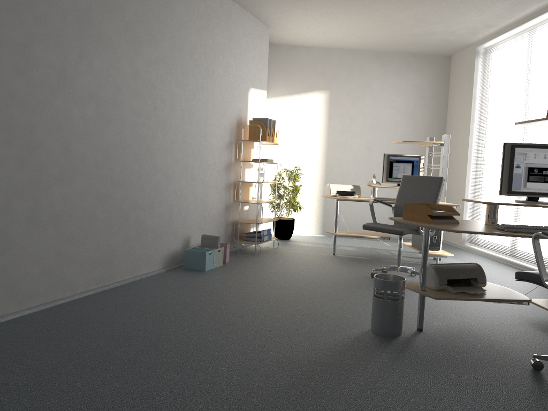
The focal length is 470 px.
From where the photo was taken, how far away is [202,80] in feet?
16.6

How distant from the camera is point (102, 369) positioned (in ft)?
7.85

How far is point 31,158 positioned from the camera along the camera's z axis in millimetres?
3166

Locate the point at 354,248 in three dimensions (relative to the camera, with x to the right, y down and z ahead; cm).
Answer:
(112, 59, 663)

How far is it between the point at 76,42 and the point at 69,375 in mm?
2356

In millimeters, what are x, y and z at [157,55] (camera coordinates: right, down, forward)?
(-1066, -1368, 4325)

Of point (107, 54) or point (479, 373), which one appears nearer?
point (479, 373)

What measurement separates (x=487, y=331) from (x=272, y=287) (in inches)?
69.5

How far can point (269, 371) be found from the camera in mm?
2459

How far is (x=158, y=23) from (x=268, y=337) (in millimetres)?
3002

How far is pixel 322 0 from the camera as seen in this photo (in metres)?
5.43

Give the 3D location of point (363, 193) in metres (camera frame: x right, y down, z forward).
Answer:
(1.46, -0.20, 7.71)

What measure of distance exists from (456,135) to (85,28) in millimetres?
5727

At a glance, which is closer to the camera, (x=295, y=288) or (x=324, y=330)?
(x=324, y=330)

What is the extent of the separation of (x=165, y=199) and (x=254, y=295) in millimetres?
1384

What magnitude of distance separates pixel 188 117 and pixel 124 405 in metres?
3.35

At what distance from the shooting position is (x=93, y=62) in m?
3.61

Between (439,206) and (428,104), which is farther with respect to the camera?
(428,104)

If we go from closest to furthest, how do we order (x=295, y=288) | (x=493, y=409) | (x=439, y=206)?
1. (x=493, y=409)
2. (x=439, y=206)
3. (x=295, y=288)

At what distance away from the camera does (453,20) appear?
19.3 feet

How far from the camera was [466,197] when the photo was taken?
7.02 meters

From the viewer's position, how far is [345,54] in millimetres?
7507

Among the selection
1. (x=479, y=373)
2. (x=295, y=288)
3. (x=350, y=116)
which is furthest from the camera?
(x=350, y=116)
